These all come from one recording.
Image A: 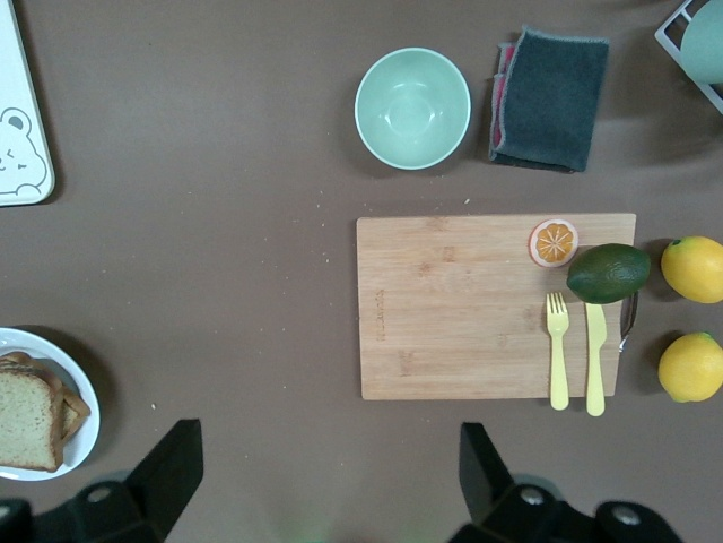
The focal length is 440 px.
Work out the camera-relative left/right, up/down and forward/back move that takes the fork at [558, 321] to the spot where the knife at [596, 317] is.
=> Right by 48 millimetres, then up by 5 millimetres, then forward by 5 millimetres.
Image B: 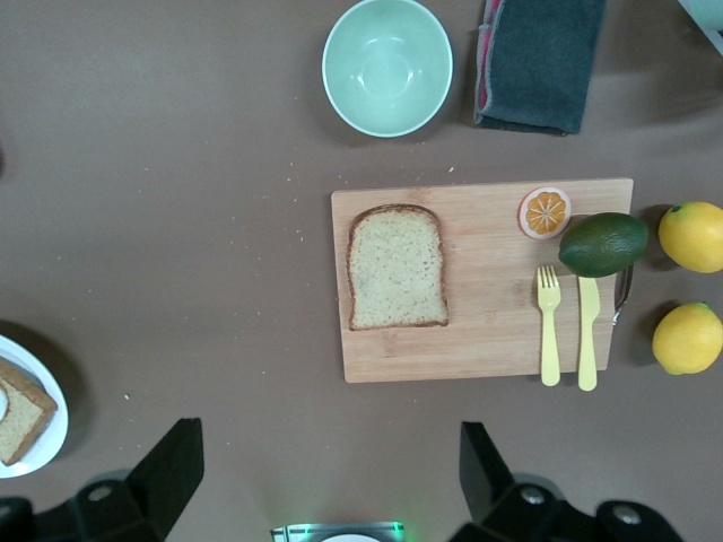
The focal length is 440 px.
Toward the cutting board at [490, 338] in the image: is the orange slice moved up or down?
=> Down.
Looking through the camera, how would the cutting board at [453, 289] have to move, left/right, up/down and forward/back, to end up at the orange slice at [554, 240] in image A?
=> Right by 114 millimetres, then up by 58 millimetres, then back by 23 millimetres.
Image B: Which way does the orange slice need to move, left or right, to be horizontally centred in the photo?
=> Left.
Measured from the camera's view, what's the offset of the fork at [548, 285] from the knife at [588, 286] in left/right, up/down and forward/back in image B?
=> Left by 50 millimetres, then up by 3 millimetres, then back by 6 millimetres.
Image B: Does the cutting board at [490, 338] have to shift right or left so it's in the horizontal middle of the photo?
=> Left.
